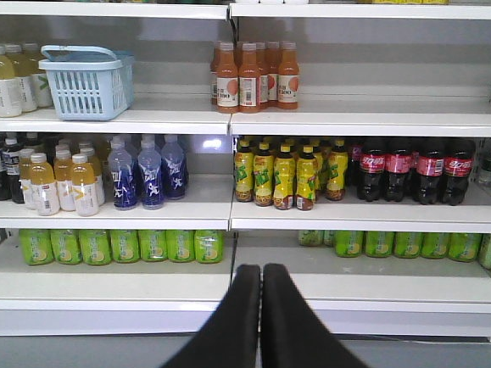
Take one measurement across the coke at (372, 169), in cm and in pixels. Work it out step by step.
Real size ≈ 7.0 cm
Edges: (361, 168), (383, 170)
Apparent size = √((383 - 361)² + (170 - 168)²) = 22 px
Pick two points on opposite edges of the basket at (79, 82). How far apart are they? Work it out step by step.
Real size ≈ 23.8 cm
Edges: (50, 82), (132, 84)
Apparent size = √((132 - 50)² + (84 - 82)²) = 82 px
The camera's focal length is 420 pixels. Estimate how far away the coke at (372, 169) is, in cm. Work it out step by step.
Depth = focal length · real size / apparent size = 420 · 7.0 / 22 = 133.6 cm
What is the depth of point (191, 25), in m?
1.380
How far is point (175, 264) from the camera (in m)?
1.315
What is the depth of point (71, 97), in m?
1.111
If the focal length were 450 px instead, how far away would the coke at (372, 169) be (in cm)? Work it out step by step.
Depth = focal length · real size / apparent size = 450 · 7.0 / 22 = 143.2 cm
